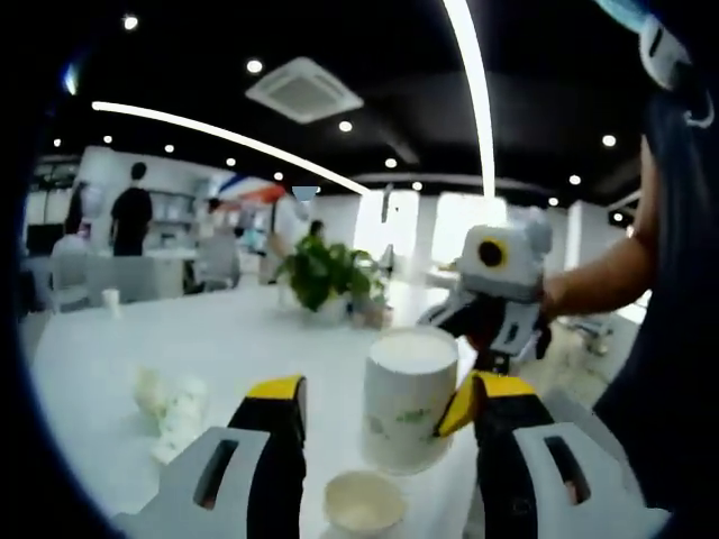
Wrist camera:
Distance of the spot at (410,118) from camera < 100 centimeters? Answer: No
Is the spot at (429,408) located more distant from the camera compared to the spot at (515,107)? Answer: No
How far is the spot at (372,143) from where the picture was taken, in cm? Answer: 364 centimeters
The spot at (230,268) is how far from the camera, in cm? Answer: 203 centimeters
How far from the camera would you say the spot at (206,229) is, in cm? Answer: 322 centimeters
